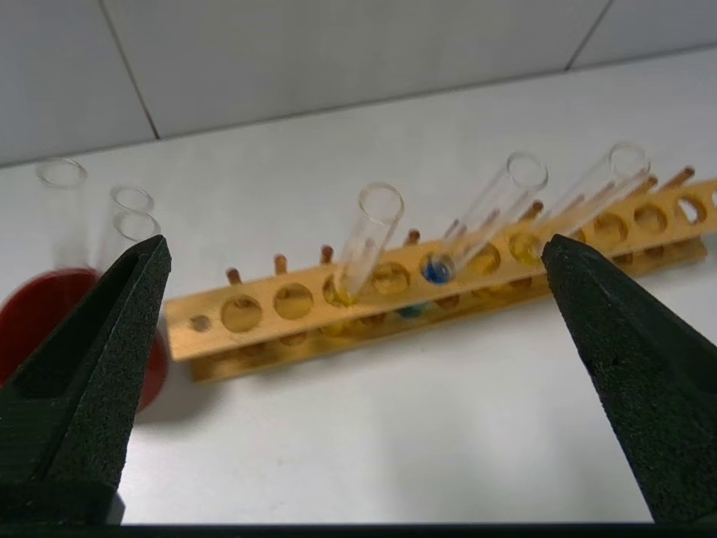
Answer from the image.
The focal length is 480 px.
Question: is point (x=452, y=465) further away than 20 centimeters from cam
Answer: Yes.

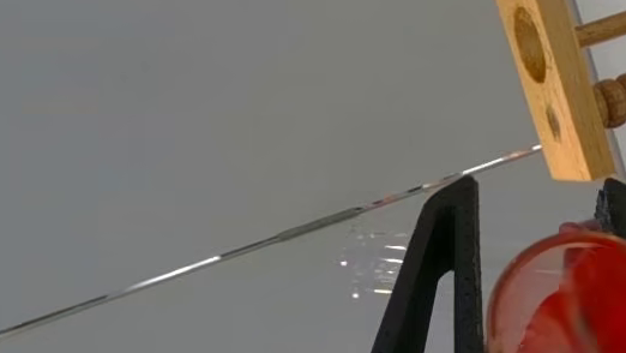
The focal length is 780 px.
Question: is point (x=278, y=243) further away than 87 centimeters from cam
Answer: No.

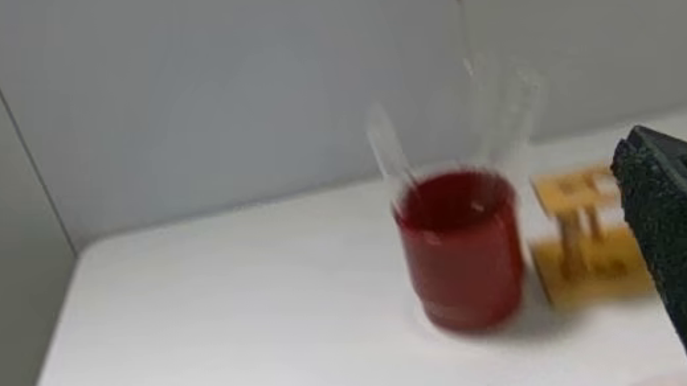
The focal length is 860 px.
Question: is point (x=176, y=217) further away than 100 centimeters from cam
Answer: No.

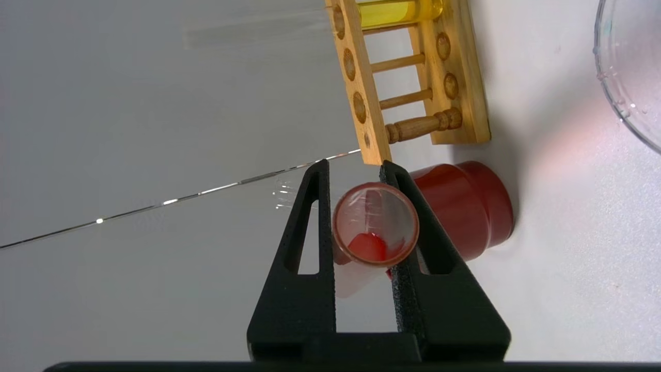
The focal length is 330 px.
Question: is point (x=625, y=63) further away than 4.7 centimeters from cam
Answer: Yes.

